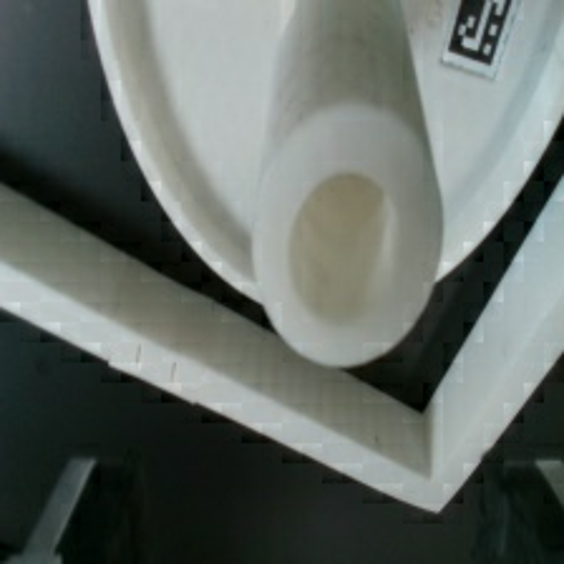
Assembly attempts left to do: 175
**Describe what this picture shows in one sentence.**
A white hollow cylinder stands over a round white piece with a black-and-white square marker, beside a white angled frame on a dark surface.

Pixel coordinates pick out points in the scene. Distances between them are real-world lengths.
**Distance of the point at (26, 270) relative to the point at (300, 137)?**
18.8 centimeters

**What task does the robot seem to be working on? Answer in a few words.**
Assembling white plastic parts

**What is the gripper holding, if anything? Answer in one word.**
Nothing

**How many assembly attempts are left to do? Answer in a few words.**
175 attempts

